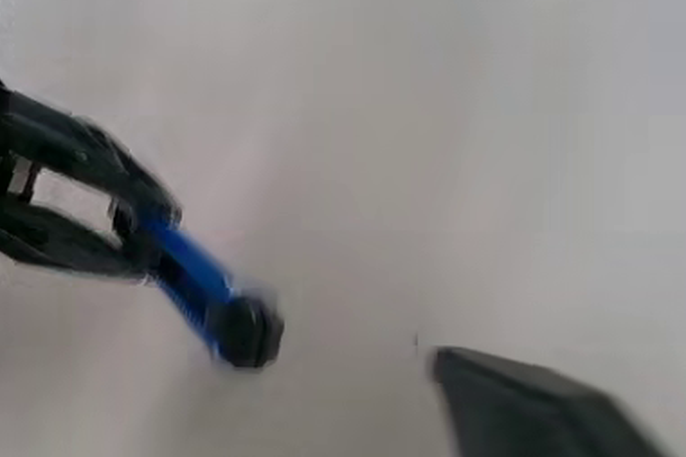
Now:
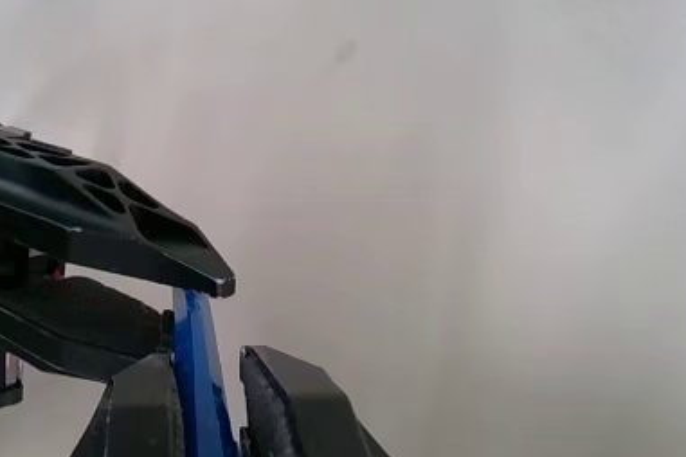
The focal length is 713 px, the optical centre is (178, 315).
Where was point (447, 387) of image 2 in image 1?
[352, 366]
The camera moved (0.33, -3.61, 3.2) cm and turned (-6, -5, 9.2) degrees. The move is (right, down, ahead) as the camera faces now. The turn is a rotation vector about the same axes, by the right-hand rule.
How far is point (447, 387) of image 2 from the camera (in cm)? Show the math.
Same point in image 1: (352, 366)
Lens distortion: small
With the camera's turn undone = (352, 366) rotated by (6, 5, -9.2) degrees = (419, 258)
Parallax in y = 258 - 387 = -129 px
Pixels from centre = 258 - 315 = -57 px
Depth = (focal length × move down - pixels from centre × move ahead) / parallax = (713 × (-3.61) - (-57) × 3.2) / (-129) = (-2573.93 - (-182.4)) / (-129) = -2391.53 / (-129) = 18.5 cm
